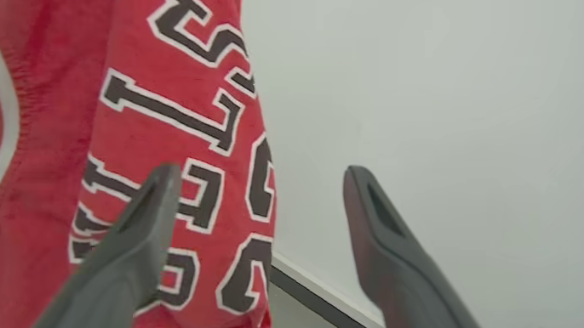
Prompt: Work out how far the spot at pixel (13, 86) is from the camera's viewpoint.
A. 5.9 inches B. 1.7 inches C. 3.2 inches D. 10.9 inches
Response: A. 5.9 inches

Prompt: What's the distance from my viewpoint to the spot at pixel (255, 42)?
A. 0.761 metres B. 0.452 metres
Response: A. 0.761 metres

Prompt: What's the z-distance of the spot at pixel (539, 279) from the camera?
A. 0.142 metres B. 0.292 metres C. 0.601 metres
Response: C. 0.601 metres

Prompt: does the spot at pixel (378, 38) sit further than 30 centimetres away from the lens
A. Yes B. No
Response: A. Yes

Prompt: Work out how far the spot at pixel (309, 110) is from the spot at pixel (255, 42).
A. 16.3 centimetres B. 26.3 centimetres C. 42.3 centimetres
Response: A. 16.3 centimetres

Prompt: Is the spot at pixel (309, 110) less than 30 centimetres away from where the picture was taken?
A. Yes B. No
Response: B. No

